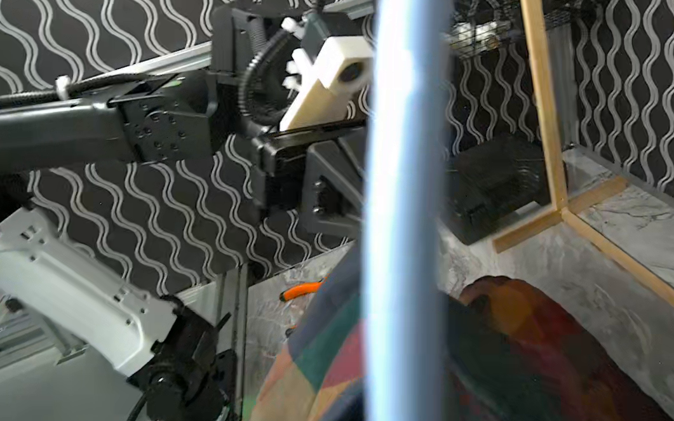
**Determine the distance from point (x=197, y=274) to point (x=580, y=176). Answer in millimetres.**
755mm.

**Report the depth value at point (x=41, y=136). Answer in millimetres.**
407mm.

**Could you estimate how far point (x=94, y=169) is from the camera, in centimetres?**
78.6cm.

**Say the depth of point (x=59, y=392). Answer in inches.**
31.9in.

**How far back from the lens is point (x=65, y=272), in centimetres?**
50.2cm.

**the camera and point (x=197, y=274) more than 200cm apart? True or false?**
False.

